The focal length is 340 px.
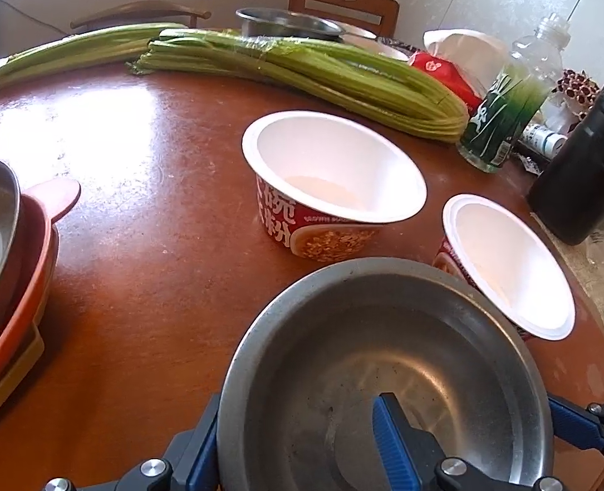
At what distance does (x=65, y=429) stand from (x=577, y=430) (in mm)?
237

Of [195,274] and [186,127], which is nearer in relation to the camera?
[195,274]

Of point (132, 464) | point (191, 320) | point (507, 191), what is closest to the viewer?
point (132, 464)

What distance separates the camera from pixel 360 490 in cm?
11.1

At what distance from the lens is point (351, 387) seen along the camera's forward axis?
0.139 metres

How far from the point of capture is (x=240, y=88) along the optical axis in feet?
1.169

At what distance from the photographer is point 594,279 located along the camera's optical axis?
0.314 m

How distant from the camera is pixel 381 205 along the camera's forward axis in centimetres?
22.2

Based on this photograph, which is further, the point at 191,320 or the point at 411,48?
the point at 411,48

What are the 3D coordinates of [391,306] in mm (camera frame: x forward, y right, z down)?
(144, 39, 26)

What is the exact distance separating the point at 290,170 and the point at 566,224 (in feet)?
1.110

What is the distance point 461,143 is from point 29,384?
18.28 inches

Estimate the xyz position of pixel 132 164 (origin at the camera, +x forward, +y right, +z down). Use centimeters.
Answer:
(23.1, -12.6, -6.6)

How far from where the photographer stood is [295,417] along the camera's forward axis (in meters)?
0.123

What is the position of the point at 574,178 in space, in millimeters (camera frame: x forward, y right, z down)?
(301, 312, -97)

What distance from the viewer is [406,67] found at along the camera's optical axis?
1.129ft

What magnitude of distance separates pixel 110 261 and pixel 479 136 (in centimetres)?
39.4

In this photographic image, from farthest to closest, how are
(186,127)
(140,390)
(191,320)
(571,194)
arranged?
(571,194)
(186,127)
(191,320)
(140,390)

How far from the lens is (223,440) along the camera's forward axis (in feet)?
0.280

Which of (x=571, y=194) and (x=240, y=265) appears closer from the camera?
(x=240, y=265)

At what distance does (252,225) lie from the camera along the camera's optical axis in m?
0.214

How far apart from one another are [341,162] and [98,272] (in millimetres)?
173

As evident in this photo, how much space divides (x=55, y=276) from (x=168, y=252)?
0.069 m
